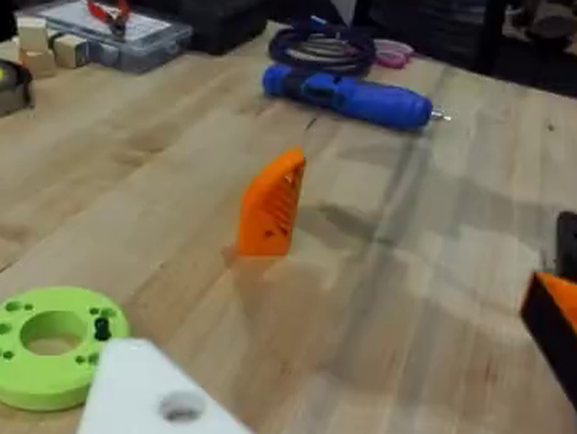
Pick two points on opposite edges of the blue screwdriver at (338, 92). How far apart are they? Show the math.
Real size ≈ 23.5 cm
Opposite edges: (264, 74), (444, 119)
Size in pixels = sqrt((444 - 264)^2 + (119 - 74)^2) = 186 px
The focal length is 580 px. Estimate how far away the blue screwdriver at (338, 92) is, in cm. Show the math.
Depth = focal length * real size / size in pixels = 580 * 23.5 / 186 = 73.3 cm
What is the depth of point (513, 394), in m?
0.38
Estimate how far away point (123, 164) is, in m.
0.55
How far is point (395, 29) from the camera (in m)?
1.69
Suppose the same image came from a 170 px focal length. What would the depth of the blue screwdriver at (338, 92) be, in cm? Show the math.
Depth = focal length * real size / size in pixels = 170 * 23.5 / 186 = 21.5 cm
